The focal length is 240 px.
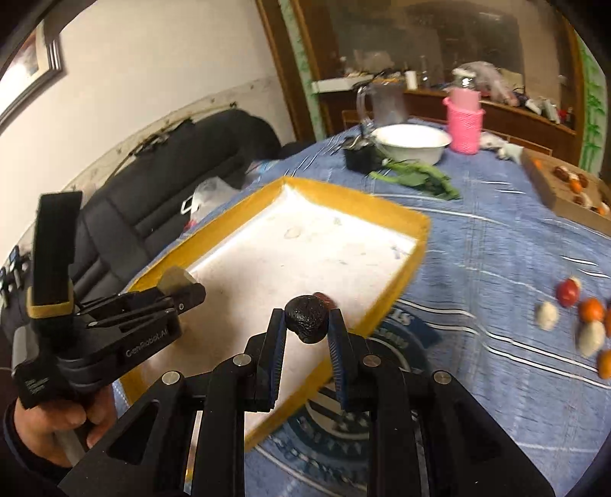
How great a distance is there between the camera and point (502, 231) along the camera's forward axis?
19.9 centimetres

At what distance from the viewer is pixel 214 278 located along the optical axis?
0.894ft

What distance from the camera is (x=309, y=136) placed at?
137.9 centimetres

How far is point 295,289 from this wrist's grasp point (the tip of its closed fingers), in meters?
0.11

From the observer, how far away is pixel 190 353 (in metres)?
0.20

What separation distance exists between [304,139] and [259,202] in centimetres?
122.8

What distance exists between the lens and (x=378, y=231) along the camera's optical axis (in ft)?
0.88

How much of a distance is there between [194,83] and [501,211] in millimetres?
1429

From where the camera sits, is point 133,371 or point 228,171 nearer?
point 133,371

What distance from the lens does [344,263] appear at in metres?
0.25

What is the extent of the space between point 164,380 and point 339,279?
19.2 centimetres

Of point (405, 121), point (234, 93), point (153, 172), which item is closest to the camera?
point (405, 121)

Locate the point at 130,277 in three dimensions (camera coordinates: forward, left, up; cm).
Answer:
(75.9, 69.7, -8.9)

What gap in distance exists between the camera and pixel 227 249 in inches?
12.13

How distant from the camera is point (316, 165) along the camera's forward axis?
42.9 centimetres

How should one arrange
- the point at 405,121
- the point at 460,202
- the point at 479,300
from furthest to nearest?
the point at 405,121 > the point at 460,202 > the point at 479,300

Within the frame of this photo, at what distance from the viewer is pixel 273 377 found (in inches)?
2.89

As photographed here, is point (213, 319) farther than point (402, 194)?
No

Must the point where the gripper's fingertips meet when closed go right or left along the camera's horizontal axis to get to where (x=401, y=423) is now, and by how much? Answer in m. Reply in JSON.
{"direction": "right", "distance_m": 0.025}

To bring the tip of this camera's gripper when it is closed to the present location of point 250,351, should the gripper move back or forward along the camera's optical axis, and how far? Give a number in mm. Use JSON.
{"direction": "back", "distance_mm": 44}

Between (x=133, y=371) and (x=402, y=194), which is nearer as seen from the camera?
(x=133, y=371)

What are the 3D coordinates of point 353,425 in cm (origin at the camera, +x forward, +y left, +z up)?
(13.3, -3.5, -12.1)

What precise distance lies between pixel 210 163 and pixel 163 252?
2.580 feet

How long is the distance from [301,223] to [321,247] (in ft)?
0.19

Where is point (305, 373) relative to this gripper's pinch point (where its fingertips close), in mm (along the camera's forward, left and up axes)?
(42, 0, -58)

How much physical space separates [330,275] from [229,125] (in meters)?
1.08

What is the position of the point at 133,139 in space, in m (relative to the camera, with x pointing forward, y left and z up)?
(0.833, 0.842, 0.573)
